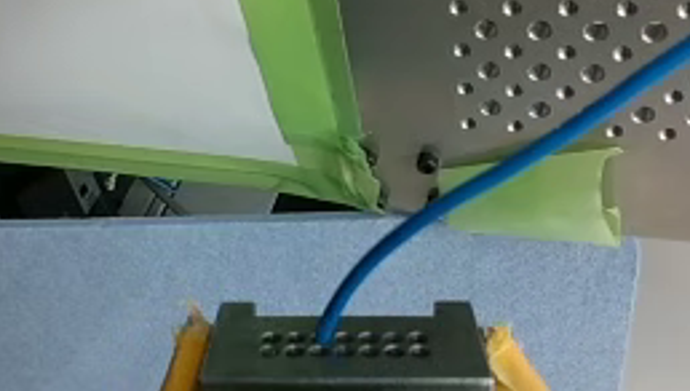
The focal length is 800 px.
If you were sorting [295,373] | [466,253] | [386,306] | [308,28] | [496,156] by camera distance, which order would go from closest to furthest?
[295,373] → [308,28] → [496,156] → [466,253] → [386,306]

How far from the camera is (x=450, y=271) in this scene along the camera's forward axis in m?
0.436

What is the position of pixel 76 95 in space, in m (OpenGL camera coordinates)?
(-0.142, 0.053, -0.426)

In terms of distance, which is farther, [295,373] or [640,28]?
[640,28]

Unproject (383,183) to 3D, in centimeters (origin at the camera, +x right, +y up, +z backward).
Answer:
(1.9, 0.6, -40.4)

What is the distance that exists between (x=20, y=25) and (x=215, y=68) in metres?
0.104

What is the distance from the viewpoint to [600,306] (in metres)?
0.441

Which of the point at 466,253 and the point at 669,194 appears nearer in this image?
the point at 669,194

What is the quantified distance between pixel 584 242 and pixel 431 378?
1.053 ft

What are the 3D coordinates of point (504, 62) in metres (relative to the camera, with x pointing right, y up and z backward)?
(0.064, 0.053, -0.327)

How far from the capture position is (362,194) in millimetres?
409

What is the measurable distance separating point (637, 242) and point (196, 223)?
9.04 inches

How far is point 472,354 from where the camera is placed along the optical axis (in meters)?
0.115

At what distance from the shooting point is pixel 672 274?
67.7 cm

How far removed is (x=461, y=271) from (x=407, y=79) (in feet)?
0.430

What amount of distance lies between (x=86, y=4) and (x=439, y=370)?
0.312 m

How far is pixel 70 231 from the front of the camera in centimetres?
45.1

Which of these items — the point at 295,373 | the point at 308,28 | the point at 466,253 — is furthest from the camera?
the point at 466,253

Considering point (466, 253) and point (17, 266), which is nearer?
point (466, 253)

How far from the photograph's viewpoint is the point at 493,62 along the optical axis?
329 millimetres

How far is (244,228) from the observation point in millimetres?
434

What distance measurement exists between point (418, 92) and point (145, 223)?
0.178 metres

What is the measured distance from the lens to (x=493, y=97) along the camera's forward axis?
0.342 meters
